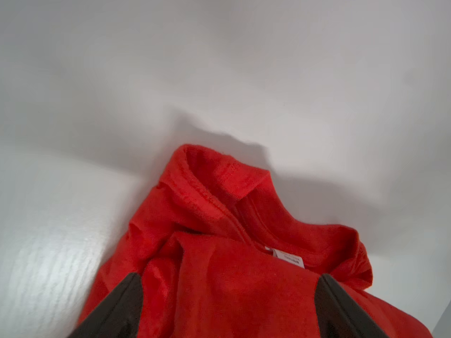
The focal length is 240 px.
How much approach distance remains between the fingertips and the cloth at column 232, row 307?
=> 9 millimetres.
Which way should you move, and how far in each direction, so you point directly at the cloth at column 232, row 307?
=> 5 millimetres to the right / 26 millimetres down.
